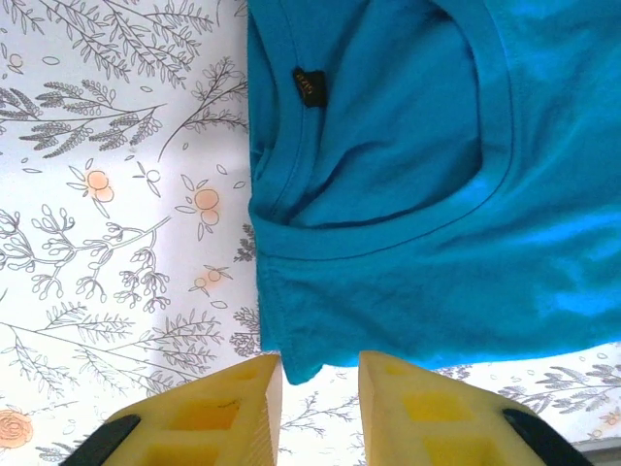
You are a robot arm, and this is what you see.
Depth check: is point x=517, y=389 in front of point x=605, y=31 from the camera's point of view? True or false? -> false
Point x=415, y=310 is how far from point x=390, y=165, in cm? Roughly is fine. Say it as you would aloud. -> eight centimetres
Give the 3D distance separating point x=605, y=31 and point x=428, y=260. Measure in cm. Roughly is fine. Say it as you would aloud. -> fourteen centimetres
